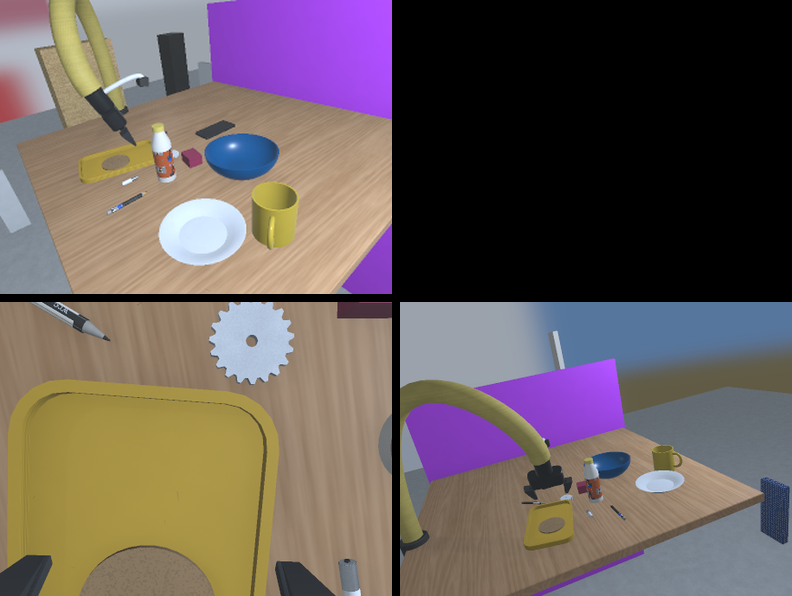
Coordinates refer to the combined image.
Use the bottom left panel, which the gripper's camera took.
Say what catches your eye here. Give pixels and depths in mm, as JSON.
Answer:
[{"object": "battery", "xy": [350, 587], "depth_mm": 221}, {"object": "tray", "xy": [139, 495], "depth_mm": 225}, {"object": "gear", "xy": [257, 328], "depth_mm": 211}]

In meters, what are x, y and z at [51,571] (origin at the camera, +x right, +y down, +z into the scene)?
(-0.088, 0.075, 0.230)

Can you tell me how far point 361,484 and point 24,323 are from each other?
21.8 cm

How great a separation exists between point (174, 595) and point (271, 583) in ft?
0.199

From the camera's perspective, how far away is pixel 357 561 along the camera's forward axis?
9.07 inches

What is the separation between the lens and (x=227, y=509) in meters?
0.225

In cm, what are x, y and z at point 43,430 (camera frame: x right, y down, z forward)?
(-8.8, -1.1, 22.2)

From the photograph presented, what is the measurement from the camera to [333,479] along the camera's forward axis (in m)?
0.226

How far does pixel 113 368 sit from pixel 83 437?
0.044 metres

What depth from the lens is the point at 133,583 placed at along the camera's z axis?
8.89 inches

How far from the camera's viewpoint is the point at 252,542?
22.7 cm

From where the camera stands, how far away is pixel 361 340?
0.218 meters

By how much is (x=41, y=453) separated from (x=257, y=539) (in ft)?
0.447

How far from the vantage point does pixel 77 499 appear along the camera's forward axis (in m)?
0.225

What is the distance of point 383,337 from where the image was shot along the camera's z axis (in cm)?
21.7
